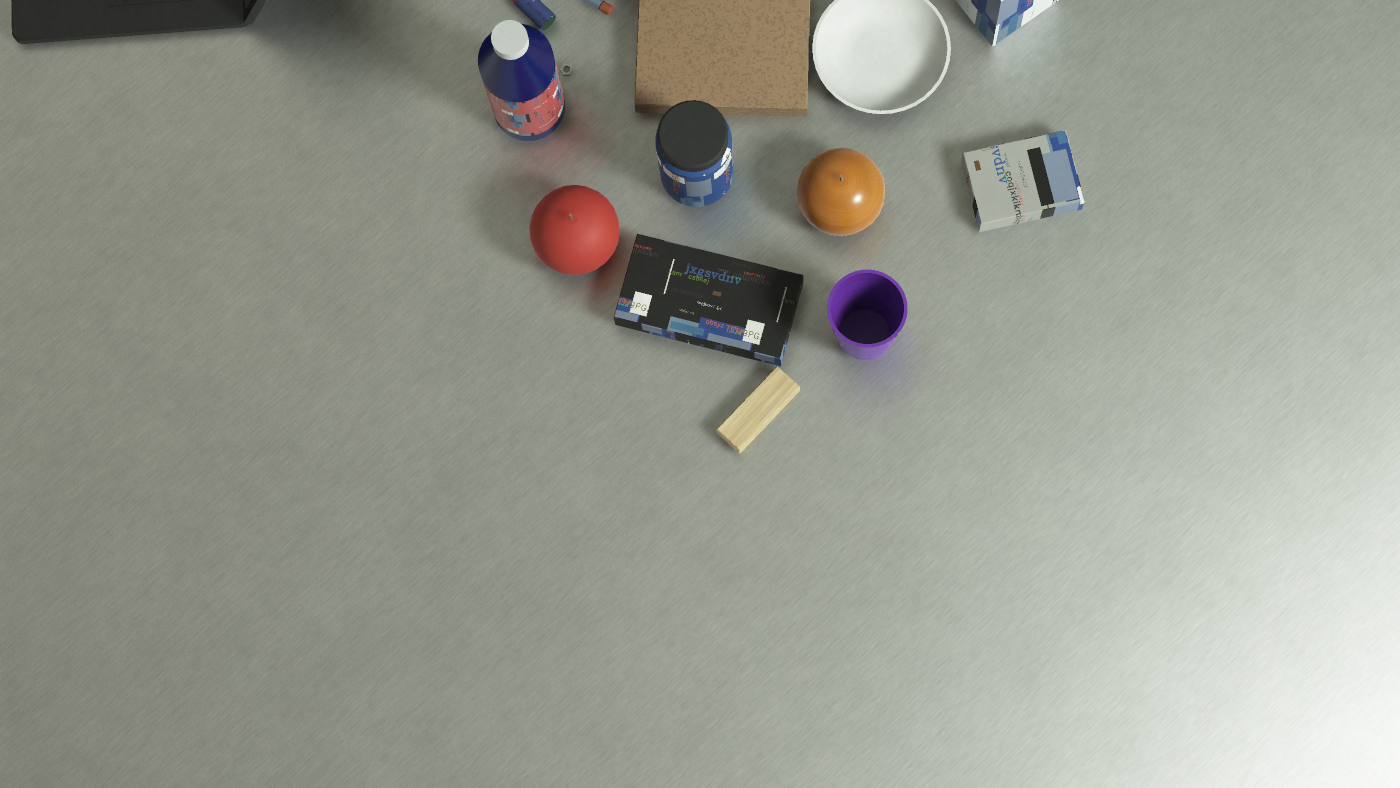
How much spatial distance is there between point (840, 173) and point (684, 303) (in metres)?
0.173

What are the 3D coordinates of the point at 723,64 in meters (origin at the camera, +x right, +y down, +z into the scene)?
(0.021, -0.288, 2.551)

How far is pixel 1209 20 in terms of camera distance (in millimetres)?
2570

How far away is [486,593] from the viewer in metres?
2.479

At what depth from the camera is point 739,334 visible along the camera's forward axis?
98.13 inches

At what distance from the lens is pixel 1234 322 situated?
98.79 inches

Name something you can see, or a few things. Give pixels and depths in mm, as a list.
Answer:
- box (1022,180): 2515 mm
- bowl (881,52): 2569 mm

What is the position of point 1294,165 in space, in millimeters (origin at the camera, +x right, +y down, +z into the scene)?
(517, -199, 2538)

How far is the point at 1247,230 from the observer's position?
8.290ft

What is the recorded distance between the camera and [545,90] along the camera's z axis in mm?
2464

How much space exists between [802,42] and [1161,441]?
1.529 feet

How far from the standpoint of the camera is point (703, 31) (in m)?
2.559

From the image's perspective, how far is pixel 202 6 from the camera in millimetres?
2591

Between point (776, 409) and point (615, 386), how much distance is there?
14.2 cm

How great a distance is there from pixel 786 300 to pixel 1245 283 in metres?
0.397
